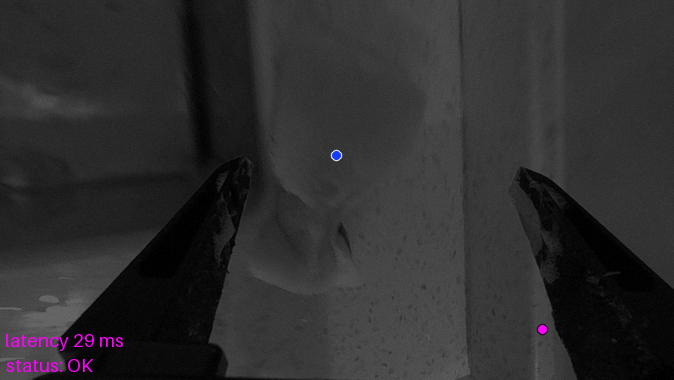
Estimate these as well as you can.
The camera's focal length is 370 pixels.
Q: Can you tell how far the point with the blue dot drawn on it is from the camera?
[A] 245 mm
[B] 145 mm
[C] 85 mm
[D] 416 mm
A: [B] 145 mm
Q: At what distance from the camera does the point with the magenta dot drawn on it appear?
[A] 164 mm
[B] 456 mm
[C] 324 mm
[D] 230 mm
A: [A] 164 mm
